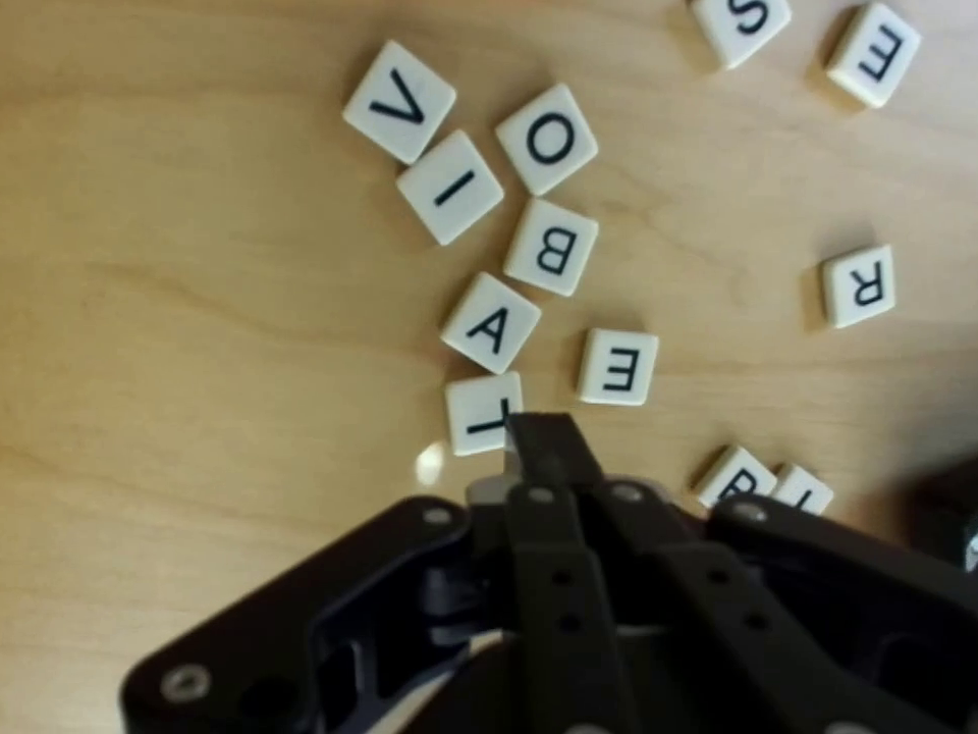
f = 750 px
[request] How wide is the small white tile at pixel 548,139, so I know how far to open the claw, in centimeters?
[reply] 1.9
